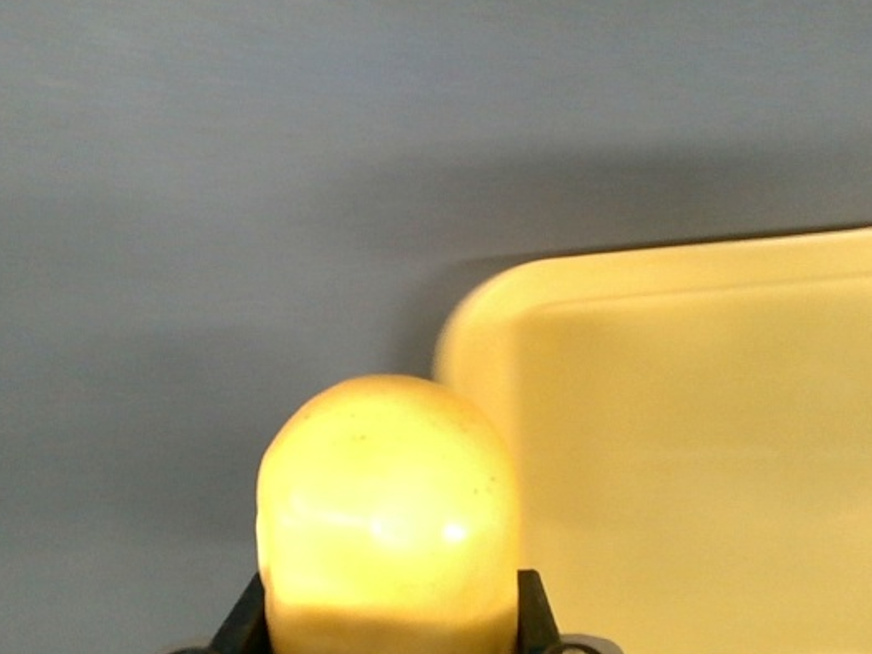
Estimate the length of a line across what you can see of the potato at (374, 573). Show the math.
Actual size ≈ 5.2 cm
Edge pixels: (260, 573), (515, 573)
Size in the image = 515 - 260 = 255 px
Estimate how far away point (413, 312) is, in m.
0.229
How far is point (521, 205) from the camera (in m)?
0.214
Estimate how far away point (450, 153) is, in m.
0.207
